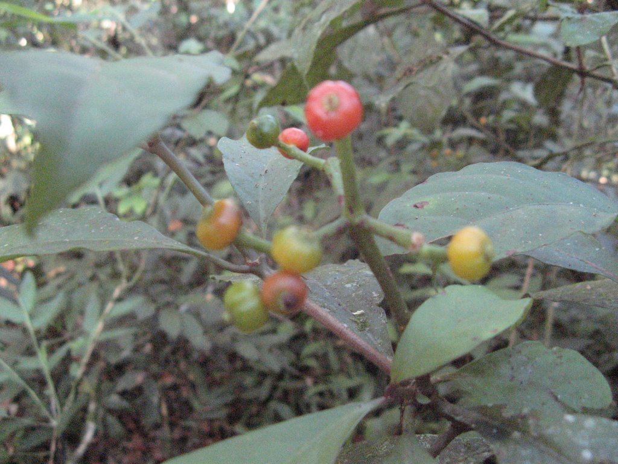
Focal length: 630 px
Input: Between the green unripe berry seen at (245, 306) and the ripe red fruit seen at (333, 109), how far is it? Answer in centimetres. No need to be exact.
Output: 3 centimeters.
